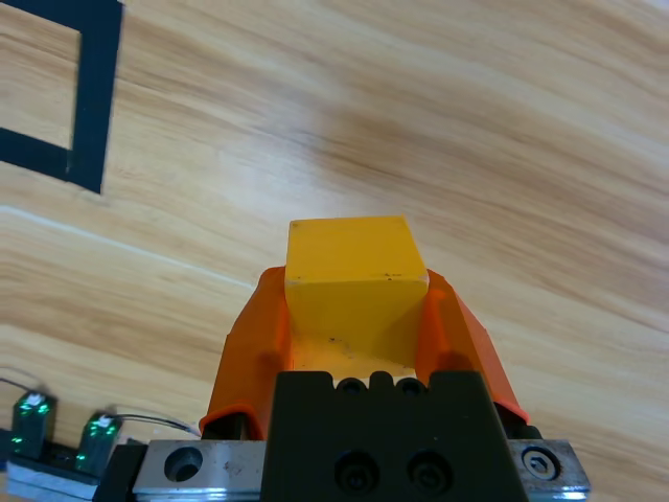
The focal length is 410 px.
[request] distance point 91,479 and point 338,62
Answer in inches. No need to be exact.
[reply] 14 in
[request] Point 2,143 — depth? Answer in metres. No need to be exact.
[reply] 0.23 m
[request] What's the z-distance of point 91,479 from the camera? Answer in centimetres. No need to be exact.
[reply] 33 cm
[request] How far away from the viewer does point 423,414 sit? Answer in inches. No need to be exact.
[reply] 3 in
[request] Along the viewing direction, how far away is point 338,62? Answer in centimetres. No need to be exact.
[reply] 21 cm
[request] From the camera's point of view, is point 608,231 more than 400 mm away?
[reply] Nope
